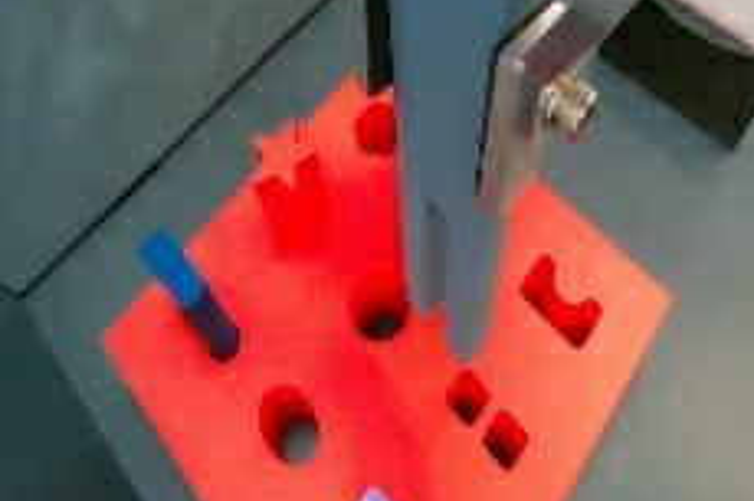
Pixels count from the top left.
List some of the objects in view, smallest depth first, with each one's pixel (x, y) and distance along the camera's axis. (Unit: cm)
blue cylinder peg: [201, 309]; 24.7 cm
red star-shaped peg: [290, 188]; 26.7 cm

